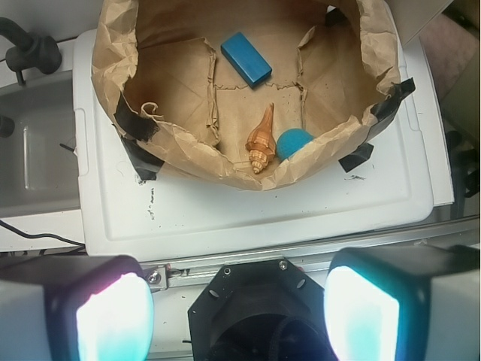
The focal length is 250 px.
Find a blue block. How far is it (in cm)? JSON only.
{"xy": [239, 52], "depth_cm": 28.2}
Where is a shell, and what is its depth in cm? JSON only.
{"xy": [261, 143], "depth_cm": 26.3}
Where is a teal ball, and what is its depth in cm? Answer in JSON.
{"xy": [293, 139], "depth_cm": 25.6}
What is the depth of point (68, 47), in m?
0.323
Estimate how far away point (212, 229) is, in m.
0.284
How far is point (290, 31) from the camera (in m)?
0.294
